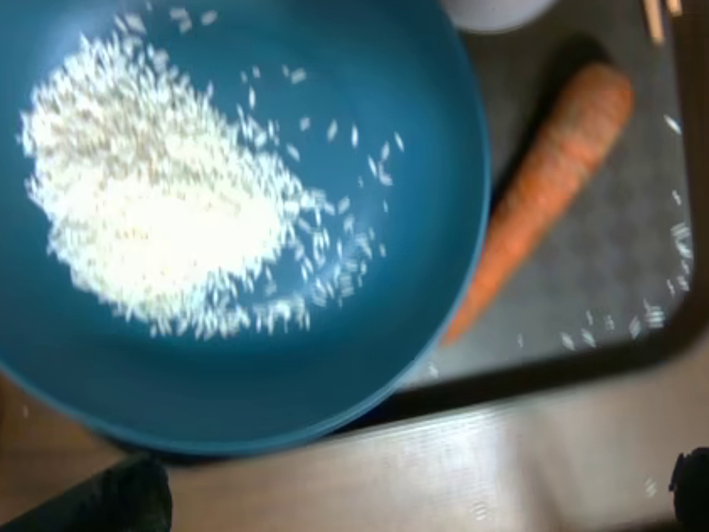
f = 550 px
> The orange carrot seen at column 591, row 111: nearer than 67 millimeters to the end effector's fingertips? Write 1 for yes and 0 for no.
0
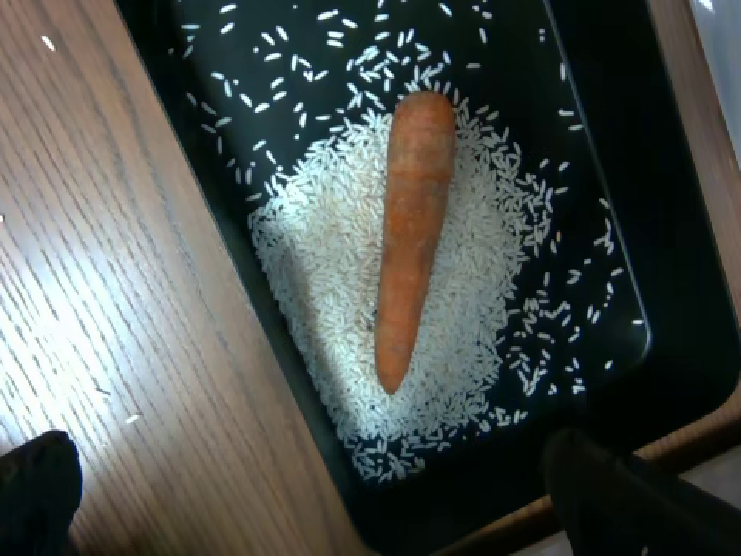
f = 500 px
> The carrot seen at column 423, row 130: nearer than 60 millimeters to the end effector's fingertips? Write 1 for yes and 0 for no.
0
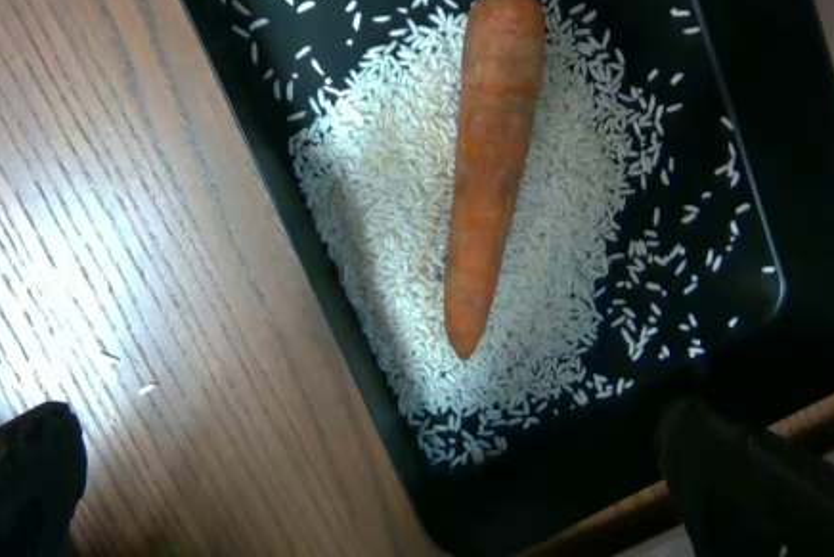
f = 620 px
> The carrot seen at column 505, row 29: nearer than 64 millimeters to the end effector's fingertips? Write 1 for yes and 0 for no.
0
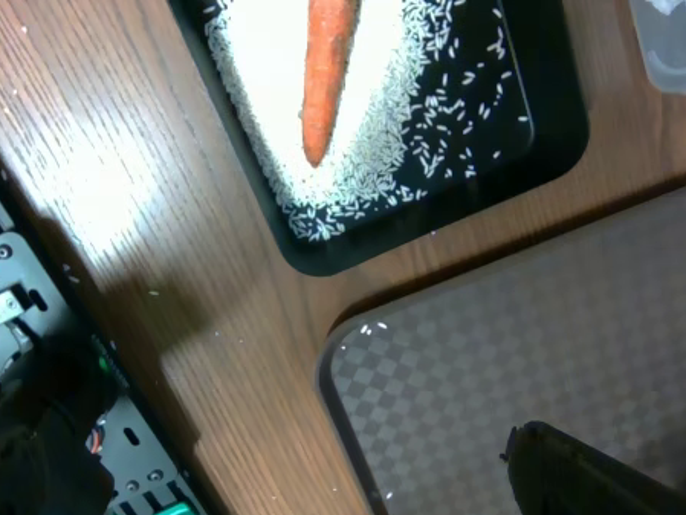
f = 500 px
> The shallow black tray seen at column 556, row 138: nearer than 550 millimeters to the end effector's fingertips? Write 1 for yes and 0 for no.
1
